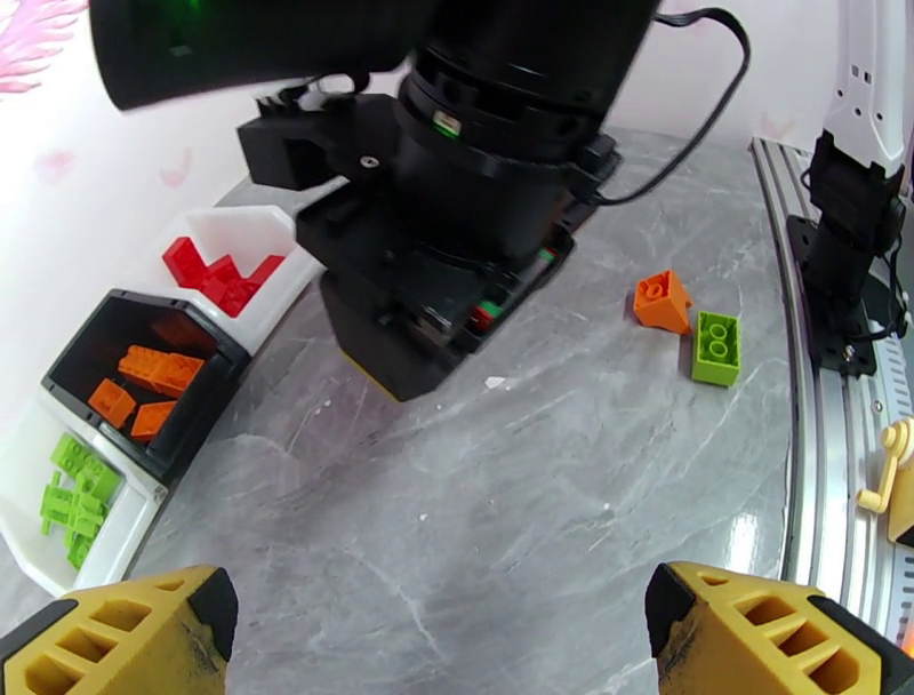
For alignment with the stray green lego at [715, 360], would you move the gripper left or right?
right
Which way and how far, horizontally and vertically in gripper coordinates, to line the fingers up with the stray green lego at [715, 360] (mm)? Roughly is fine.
right 178, down 42
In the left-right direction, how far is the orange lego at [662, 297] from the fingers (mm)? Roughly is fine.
right 153
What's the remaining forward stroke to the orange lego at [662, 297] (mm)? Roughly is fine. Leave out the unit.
238
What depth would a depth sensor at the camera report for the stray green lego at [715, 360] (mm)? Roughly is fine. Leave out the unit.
278
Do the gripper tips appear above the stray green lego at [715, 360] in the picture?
no
